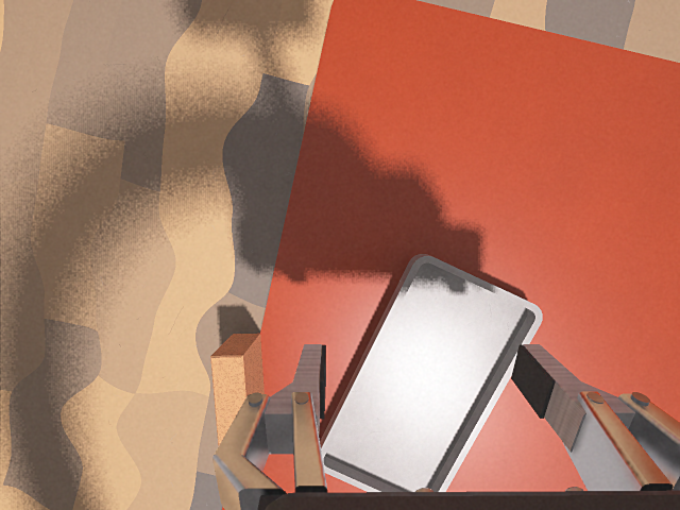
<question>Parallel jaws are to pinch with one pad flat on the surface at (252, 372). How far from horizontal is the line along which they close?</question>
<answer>0 deg</answer>
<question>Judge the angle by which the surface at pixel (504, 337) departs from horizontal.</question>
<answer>0 deg</answer>
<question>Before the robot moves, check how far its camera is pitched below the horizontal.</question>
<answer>83 deg</answer>
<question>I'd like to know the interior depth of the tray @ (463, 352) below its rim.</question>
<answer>8 mm</answer>
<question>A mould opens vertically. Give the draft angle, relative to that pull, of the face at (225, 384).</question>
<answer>90 deg</answer>
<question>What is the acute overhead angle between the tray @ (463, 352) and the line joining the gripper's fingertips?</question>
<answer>65 deg</answer>
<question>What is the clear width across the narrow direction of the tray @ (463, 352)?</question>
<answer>73 mm</answer>
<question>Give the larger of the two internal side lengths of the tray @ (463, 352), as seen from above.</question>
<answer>141 mm</answer>
